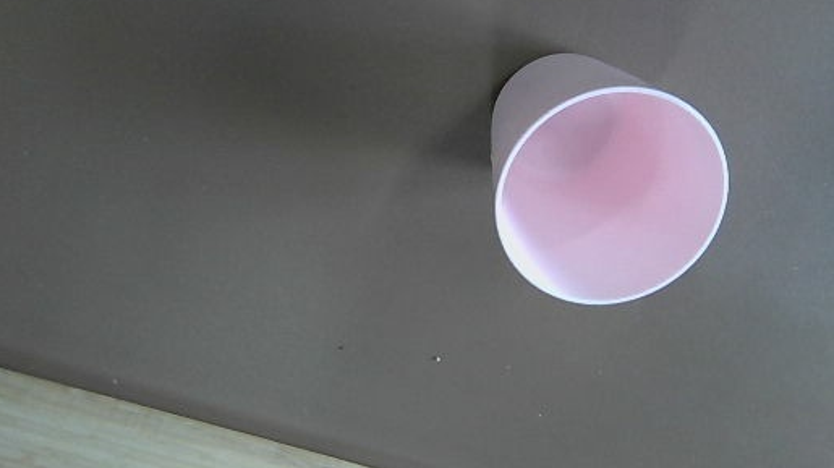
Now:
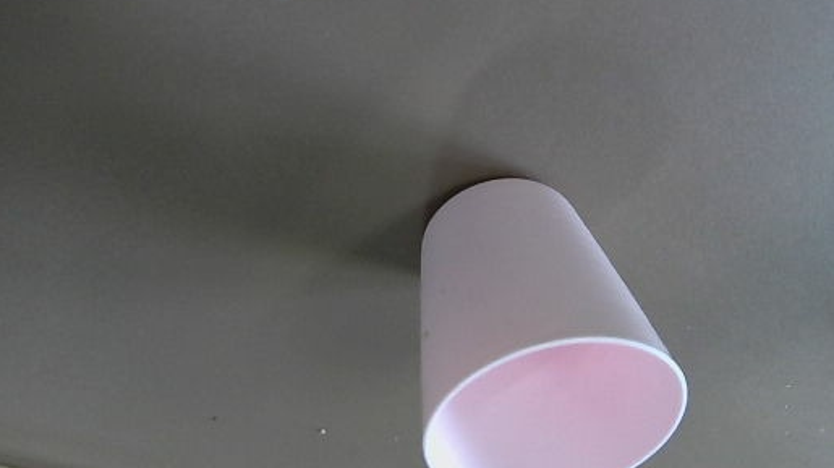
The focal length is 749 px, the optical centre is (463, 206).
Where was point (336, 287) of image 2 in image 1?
[427, 188]
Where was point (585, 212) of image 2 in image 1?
hidden
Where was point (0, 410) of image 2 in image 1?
[164, 345]
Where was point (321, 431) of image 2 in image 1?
[437, 359]
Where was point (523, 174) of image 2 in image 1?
[569, 52]
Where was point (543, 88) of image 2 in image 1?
out of view
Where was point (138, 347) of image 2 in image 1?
[271, 267]
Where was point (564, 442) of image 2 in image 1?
[639, 261]
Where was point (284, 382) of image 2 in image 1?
[396, 301]
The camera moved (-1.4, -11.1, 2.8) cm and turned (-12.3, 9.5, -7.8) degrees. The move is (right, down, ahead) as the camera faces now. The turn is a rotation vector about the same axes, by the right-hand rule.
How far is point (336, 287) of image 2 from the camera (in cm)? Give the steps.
Match in image 1: (427, 188)
Lens distortion: small
Without the rotation = (427, 188) rotated by (12.3, -9.5, 7.8) degrees = (312, 8)
Parallax in y = 8 - 287 = -279 px
Pixels from centre = 8 - 206 = -198 px
Depth = (focal length * move down - pixels from centre * move ahead) / parallax = (749 * (-11.1) - (-198) * 2.8) / (-279) = (-8313.9 - (-554.4)) / (-279) = -7759.5 / (-279) = 27.8 cm
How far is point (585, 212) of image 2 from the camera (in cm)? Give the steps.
Match in image 1: hidden, so can't triangulate
Depth by eye ~ 27.3 cm
